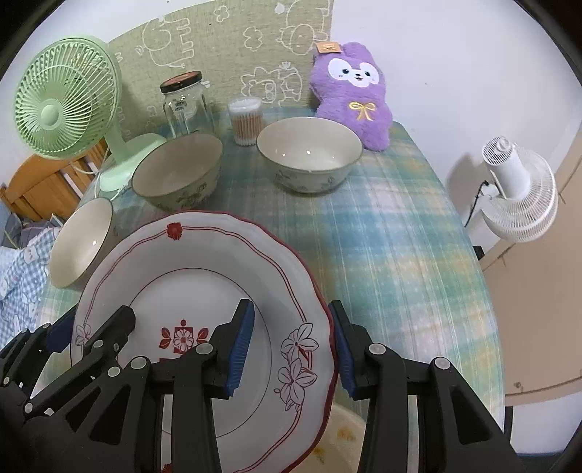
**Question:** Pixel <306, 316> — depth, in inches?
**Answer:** Somewhere near 4.1 in.

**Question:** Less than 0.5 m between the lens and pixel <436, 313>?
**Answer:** Yes

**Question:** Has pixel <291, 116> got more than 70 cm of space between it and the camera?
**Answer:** No

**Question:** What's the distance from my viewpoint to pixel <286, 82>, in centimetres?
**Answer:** Maybe 36.0 cm.

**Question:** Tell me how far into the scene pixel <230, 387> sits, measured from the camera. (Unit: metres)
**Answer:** Around 0.065 m.

